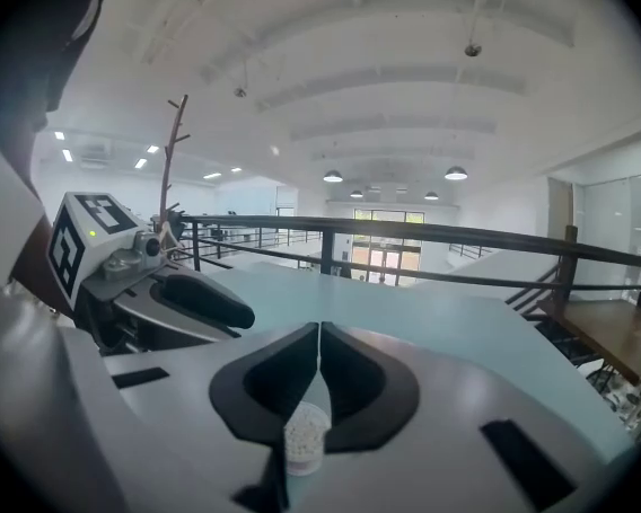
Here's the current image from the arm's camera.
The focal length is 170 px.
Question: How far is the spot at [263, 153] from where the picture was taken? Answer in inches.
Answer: I'd estimate 170.8 in.

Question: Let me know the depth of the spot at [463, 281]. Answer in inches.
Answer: About 25.9 in from the camera.

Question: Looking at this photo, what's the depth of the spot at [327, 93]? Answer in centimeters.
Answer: Estimated at 252.8 cm.

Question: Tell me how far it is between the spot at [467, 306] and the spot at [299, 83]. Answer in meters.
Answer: Roughly 4.020 m.

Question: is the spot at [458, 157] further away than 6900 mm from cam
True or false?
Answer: false

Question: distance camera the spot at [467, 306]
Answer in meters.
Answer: Roughly 0.495 m.

